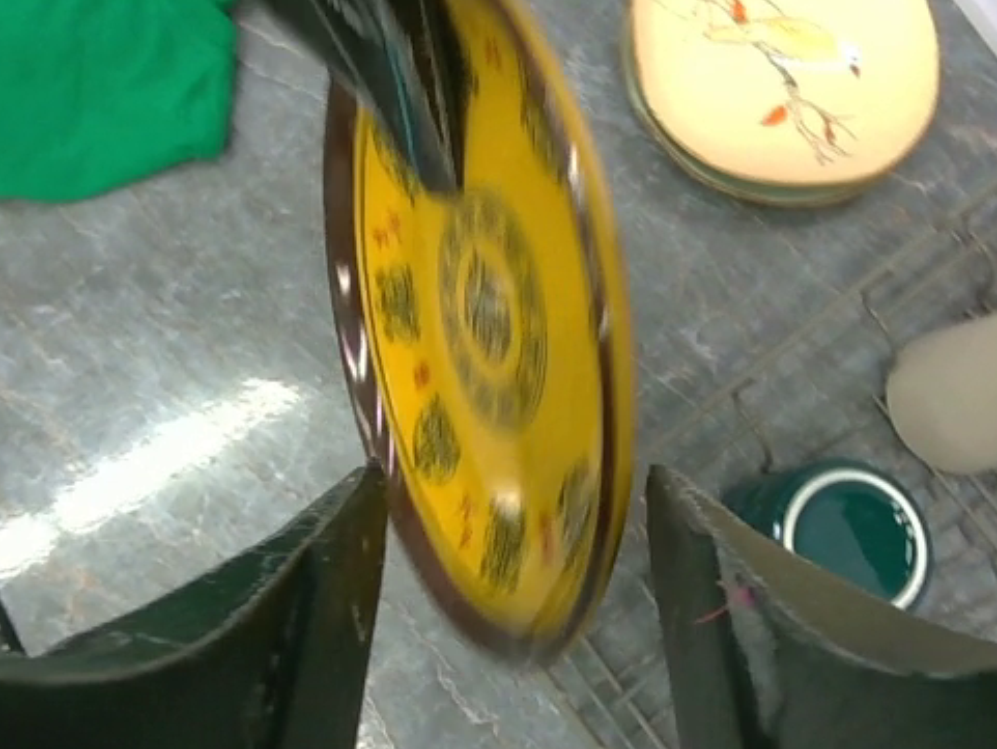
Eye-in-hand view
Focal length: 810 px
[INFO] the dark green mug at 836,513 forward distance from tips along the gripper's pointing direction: 113 mm
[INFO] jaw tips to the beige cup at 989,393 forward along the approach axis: 171 mm
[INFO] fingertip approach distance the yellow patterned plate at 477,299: 57 mm
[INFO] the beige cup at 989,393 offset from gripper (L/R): 234 mm right
